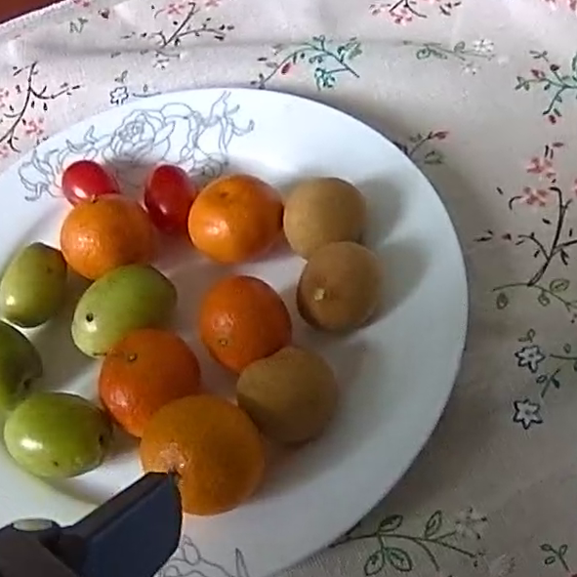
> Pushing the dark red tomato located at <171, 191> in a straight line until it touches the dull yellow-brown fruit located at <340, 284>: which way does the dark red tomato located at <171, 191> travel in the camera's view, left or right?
right
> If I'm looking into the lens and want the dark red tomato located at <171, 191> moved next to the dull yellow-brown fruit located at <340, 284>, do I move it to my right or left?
left
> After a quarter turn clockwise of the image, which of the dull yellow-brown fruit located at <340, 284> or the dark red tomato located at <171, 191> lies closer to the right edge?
the dark red tomato
